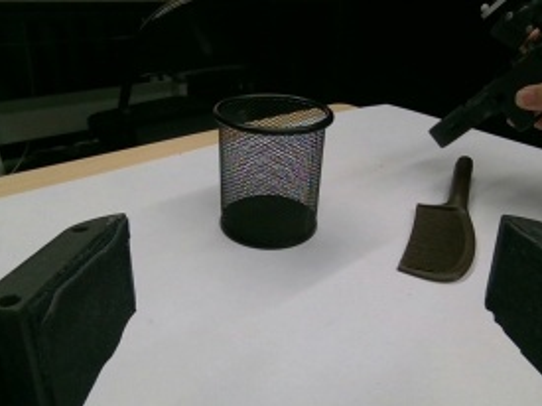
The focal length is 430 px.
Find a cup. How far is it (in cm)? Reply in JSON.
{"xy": [278, 202], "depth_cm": 32.0}
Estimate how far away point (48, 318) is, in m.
0.067
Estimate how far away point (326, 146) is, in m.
0.533
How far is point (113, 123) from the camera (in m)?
1.178
